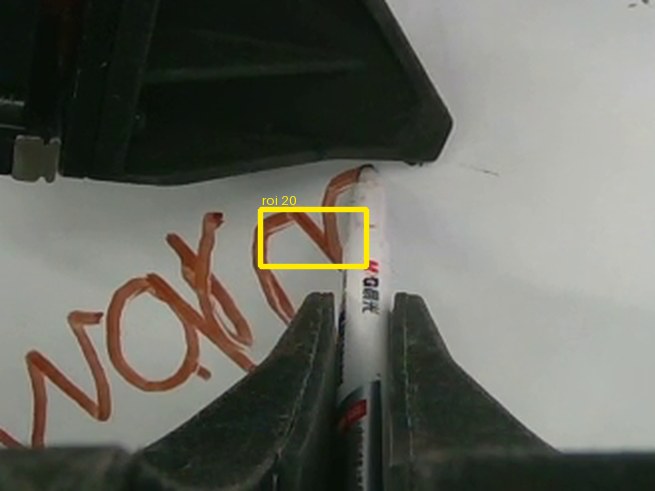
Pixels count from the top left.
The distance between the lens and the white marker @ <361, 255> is 0.16 metres.
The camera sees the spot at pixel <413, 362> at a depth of 0.11 metres.
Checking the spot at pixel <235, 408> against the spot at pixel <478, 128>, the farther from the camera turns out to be the spot at pixel <478, 128>.
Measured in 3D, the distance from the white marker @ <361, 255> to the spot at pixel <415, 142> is 0.04 metres.
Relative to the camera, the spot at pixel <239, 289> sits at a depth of 0.20 metres.
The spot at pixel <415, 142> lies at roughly 0.18 metres from the camera.
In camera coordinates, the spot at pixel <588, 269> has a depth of 0.20 metres.
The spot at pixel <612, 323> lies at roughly 0.20 metres from the camera.
